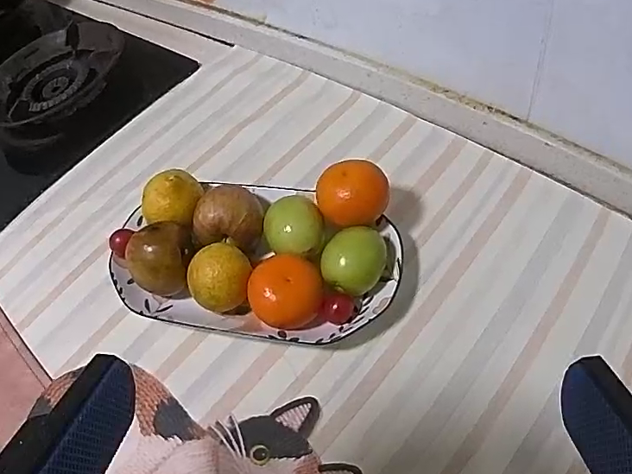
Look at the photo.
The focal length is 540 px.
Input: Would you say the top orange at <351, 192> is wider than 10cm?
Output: No
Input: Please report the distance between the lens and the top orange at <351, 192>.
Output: ~17.8in
